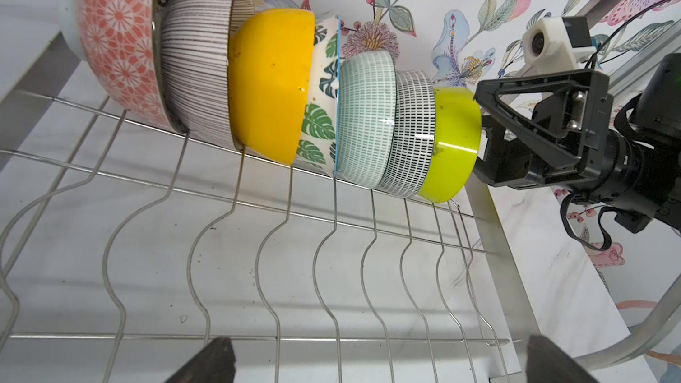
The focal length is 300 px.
By how much should the gripper move forward to bring its tips level with the leaf-print bowl near (317,144) in centimetres? No need to be exact. Answer: 14 cm
Estimate how much forward motion is left before the fingertips come level with the dish rack near (170,242). Answer in centimetres. No need to be exact. Answer: 11 cm
how far left or right do the fingers have to go to be in line with the dish rack near (170,242)
Answer in centimetres. No need to be exact. Answer: left 15 cm
Distance and direction, both horizontal and vertical, from the gripper's aim to the leaf-print bowl near (317,144) in centimetres? No need to be exact. Answer: left 5 cm / up 1 cm
